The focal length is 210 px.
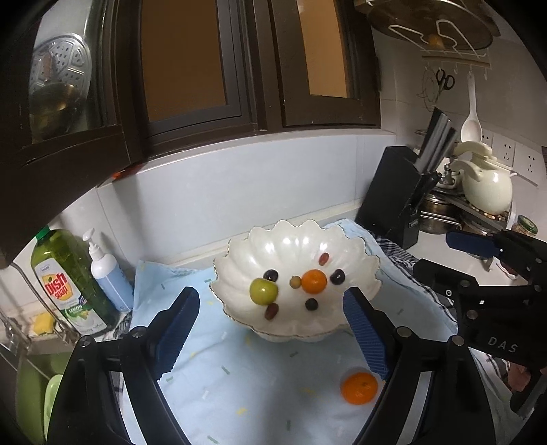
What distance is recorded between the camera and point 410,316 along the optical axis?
10.75 inches

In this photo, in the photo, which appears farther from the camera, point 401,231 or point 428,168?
point 401,231

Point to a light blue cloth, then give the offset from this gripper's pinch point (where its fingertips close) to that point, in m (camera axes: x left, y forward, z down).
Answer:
(239, 376), offset (0.043, 0.106, 0.162)

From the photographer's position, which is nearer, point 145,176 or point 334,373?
point 334,373

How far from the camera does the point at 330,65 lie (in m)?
0.416

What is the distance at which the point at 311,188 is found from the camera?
472 mm

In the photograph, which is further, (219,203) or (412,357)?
(219,203)

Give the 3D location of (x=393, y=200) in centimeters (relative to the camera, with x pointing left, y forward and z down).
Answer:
(-26.6, 39.7, -6.9)

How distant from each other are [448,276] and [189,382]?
32.0 cm

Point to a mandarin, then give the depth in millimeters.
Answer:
[314,281], 339 millimeters

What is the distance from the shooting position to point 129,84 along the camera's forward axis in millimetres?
242

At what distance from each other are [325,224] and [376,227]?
13.0 cm

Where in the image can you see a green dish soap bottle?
[65, 284]

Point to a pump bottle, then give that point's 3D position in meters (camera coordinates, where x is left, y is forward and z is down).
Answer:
(107, 274), at (0.290, 0.285, 0.073)

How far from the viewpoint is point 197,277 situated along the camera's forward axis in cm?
40.3

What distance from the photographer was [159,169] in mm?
318

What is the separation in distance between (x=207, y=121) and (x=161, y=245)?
1.004 feet

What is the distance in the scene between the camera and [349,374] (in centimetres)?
22.2

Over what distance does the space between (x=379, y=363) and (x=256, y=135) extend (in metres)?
0.452

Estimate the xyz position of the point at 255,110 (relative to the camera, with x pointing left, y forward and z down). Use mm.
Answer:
(36, 436, -288)

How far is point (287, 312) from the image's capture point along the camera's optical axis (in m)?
0.324

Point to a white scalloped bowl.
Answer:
(294, 229)

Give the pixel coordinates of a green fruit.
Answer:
(263,291)
